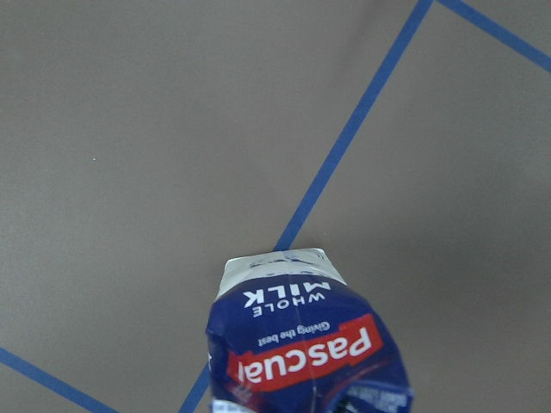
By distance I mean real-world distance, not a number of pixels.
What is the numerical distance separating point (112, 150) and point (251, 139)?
0.102m

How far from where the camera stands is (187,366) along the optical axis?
30.2 centimetres

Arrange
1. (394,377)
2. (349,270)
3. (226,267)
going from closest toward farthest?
(394,377) → (226,267) → (349,270)

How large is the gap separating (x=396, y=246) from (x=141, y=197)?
19.4 centimetres

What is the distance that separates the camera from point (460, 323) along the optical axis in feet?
1.012

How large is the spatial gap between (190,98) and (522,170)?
0.255m

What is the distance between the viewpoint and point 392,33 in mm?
296

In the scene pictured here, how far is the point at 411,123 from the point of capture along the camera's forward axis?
0.299m

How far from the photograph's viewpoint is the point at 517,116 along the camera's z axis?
30.2cm

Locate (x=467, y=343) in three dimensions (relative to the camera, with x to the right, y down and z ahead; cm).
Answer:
(14.8, 10.5, 31.0)

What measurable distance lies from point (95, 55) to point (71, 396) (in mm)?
253

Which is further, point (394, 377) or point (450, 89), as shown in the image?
point (450, 89)

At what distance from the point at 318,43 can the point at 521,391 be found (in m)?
0.311

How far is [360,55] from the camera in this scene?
296mm

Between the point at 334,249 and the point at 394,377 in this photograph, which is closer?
the point at 394,377

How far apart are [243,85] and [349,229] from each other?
133mm

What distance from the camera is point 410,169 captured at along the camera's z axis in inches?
11.86

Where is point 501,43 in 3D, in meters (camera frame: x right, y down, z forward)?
(0.169, -0.124, 0.299)

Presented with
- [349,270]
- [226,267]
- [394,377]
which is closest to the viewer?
[394,377]

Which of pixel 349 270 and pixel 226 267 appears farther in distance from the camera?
pixel 349 270

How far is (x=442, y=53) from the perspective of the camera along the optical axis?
0.298 meters

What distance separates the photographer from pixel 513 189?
305mm

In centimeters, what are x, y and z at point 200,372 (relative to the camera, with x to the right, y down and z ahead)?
(-5.7, 12.4, 30.3)
